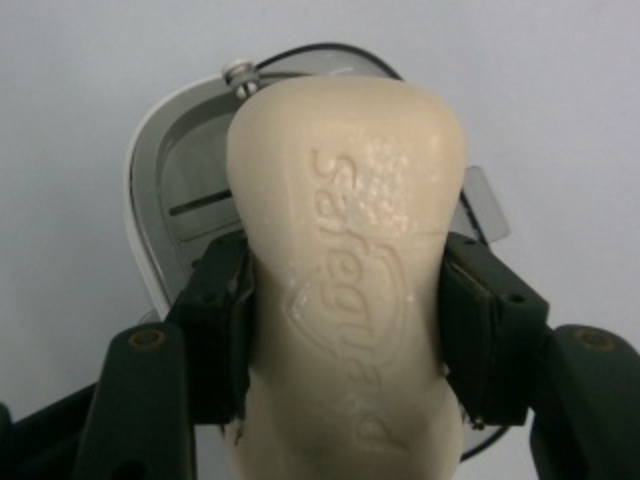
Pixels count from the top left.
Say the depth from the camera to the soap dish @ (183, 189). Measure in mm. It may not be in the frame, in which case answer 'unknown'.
Depth: 96mm.
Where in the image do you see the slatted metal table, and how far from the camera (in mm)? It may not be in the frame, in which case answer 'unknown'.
unknown
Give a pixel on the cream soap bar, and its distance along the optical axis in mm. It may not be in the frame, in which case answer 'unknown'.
(347, 261), 76mm
